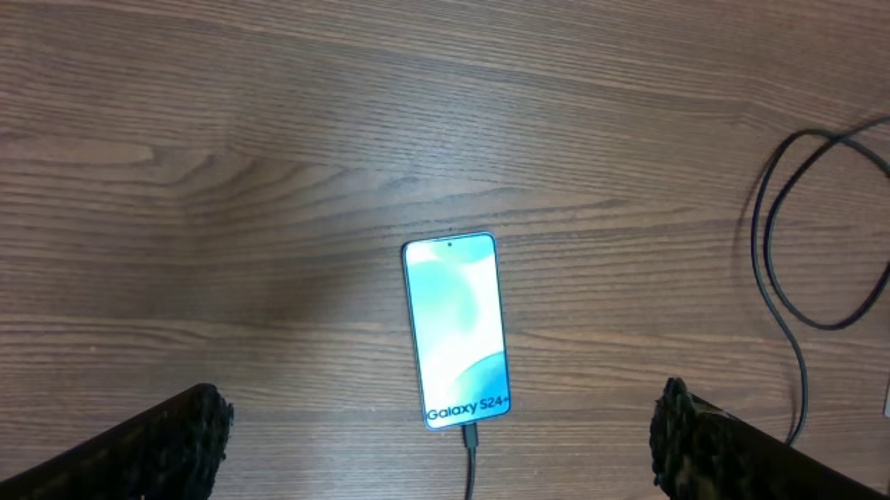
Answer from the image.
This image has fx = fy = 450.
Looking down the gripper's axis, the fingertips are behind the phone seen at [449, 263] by 24.9cm.
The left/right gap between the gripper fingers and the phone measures 0.4cm right.
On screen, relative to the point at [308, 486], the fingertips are higher.
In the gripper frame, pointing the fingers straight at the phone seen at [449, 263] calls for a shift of 0.4cm right and 9.5cm down.
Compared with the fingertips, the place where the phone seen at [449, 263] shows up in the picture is higher.
